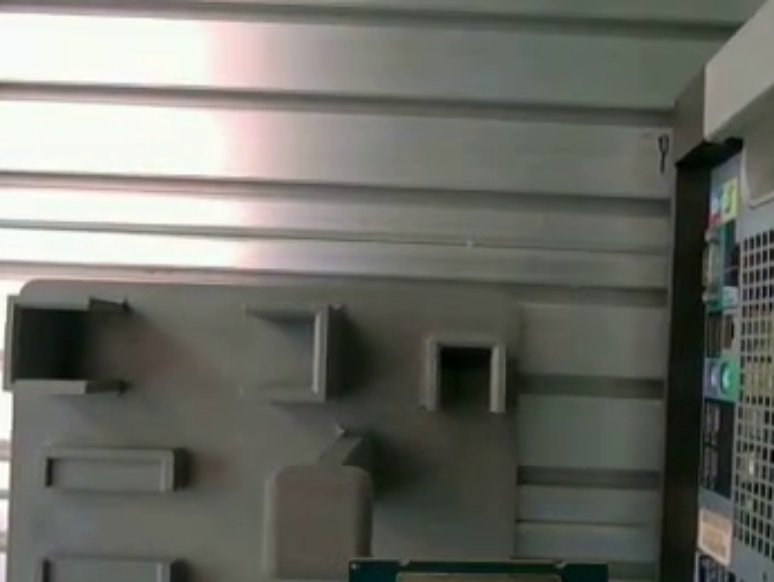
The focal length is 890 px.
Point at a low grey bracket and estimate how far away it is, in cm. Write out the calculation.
Pixel: (464, 365)
Opposite edges: (424, 372), (506, 375)
Apparent span = sqrt((506 - 424)^2 + (375 - 372)^2) = 82 px
True span ≈ 3.2 cm
Depth = focal length * true span / apparent span = 890 * 3.2 / 82 = 34.7 cm
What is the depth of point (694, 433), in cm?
36.9
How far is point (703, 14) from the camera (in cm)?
39.2
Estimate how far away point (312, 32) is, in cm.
39.3
